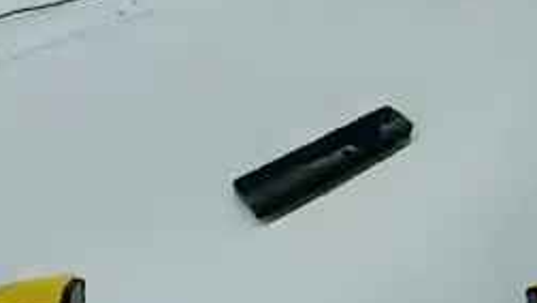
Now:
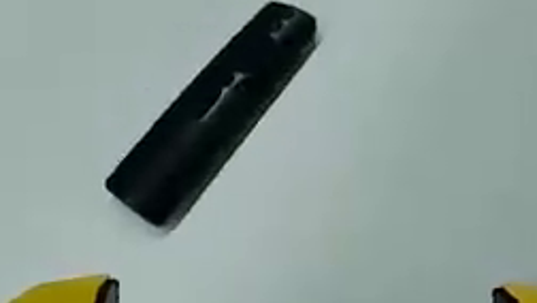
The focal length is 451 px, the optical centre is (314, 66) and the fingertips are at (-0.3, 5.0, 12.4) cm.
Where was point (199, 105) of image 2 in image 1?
[312, 155]
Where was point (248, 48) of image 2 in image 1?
[361, 130]
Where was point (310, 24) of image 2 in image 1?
[408, 128]
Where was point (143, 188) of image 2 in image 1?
[258, 193]
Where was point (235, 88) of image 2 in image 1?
[342, 153]
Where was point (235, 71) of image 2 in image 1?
[347, 143]
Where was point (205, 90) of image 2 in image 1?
[321, 148]
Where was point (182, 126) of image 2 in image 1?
[295, 166]
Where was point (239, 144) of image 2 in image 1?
[336, 186]
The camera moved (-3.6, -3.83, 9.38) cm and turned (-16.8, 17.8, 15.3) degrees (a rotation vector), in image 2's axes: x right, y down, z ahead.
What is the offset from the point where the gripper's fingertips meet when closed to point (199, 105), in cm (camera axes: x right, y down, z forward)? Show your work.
Match in image 1: (312, 155)
Lens distortion: small
With the camera's turn undone = (312, 155) rotated by (16.8, -17.8, -15.3) degrees = (176, 40)
Disparity in y = 40 − 105 = -65 px
Pixels from centre = 40 − 66 = -26 px
Depth = (focal length × move down − pixels from centre × move ahead) ÷ disparity = (451 × (-3.83) − (-26) × 9.38) ÷ (-65) = (-1727.33 − (-243.88)) ÷ (-65) = -1483.45 ÷ (-65) = 22.8 cm
Right of the camera ≈ -6.0 cm
Down from the camera ≈ 2.1 cm
From the fingertips = (right, down, depth) − fingertips = (-6.0, 2.1, 22.8) − (-0.3, 5.0, 12.4) = (-5.7, -2.9, 10.4) cm
Between the fingers? no
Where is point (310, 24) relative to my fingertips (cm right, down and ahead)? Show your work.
Match in image 1: (408, 128)
Lens distortion: too large to triangulate
Depth ≈ 26.7 cm
Right of the camera = (x − centre x) × depth ÷ focal length = (310 − 314) × 26.7 ÷ 451 = -0.2 cm
Down from the camera = (y − centre y) × depth ÷ focal length = (24 − 66) × 26.7 ÷ 451 = -2.5 cm
From the fingertips = (right, down, depth) − fingertips = (-0.2, -2.5, 26.7) − (-0.3, 5.0, 12.4) = (0.1, -7.5, 14.3) cm
Between the fingers? no
